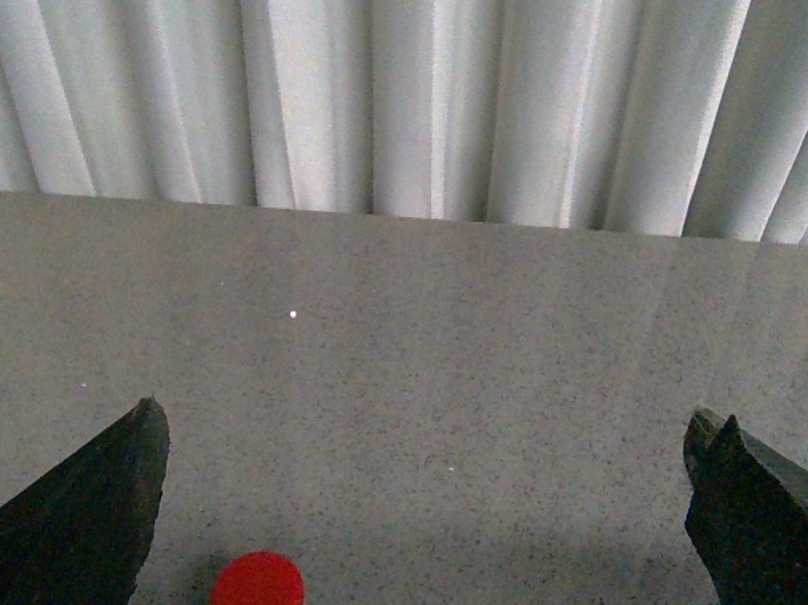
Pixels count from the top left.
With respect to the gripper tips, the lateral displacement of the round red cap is 52 millimeters left.
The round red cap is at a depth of 254 millimeters.
